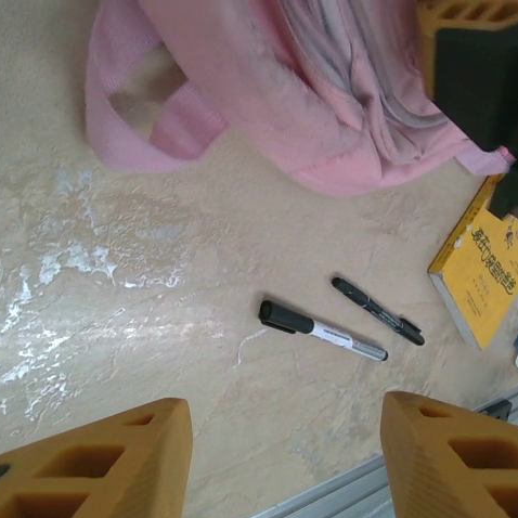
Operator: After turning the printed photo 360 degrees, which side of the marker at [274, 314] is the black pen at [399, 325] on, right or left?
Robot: right
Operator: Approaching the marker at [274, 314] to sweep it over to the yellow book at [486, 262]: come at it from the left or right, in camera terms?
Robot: left
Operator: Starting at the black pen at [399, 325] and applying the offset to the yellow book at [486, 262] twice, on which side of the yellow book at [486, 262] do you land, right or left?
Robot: right
